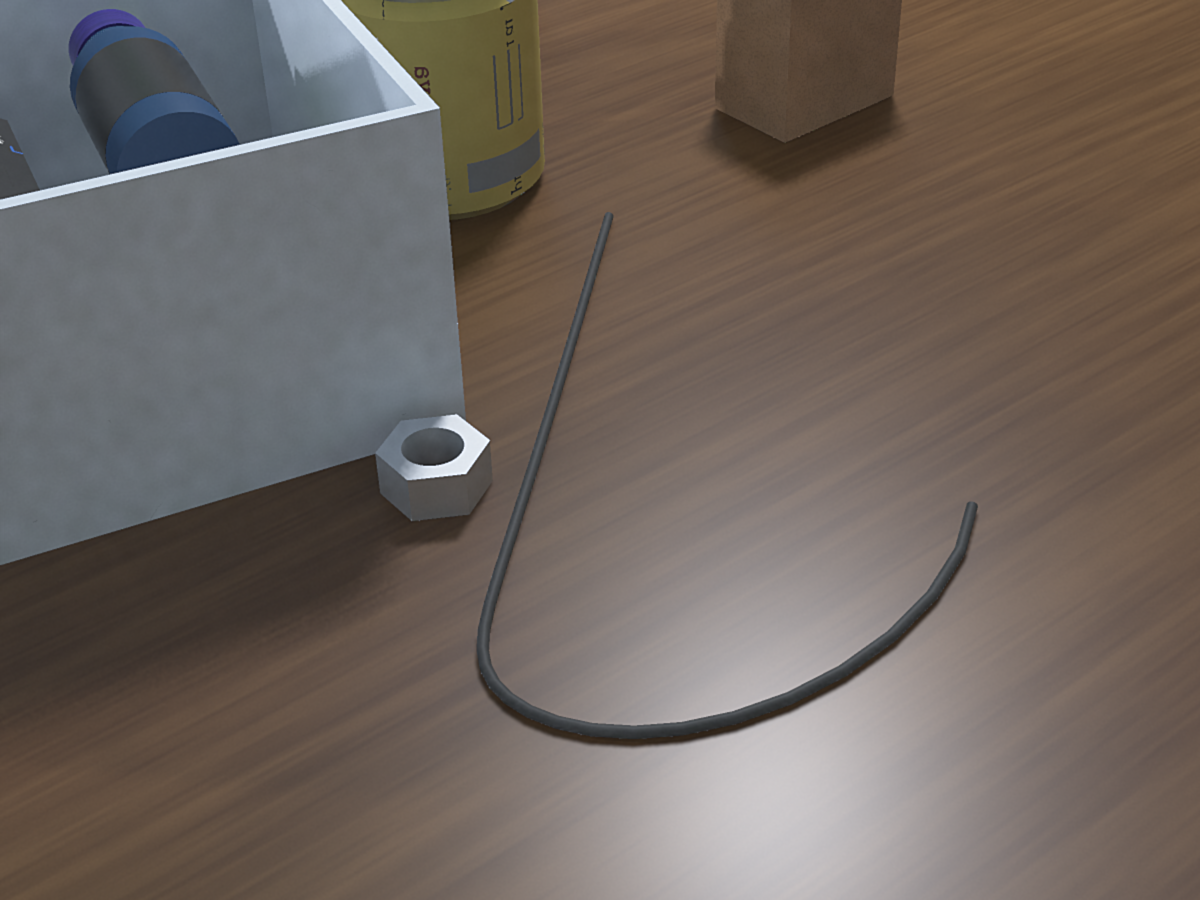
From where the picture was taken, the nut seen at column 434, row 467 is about 55.4cm away.
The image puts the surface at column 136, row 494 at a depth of 55.5cm.
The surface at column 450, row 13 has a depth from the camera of 65.4cm.
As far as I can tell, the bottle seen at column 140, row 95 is 57.1cm from the camera.
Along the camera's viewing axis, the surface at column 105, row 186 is 49.3cm out.
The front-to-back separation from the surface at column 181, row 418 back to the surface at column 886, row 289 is 11.6cm.
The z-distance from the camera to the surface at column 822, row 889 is 44.1cm.
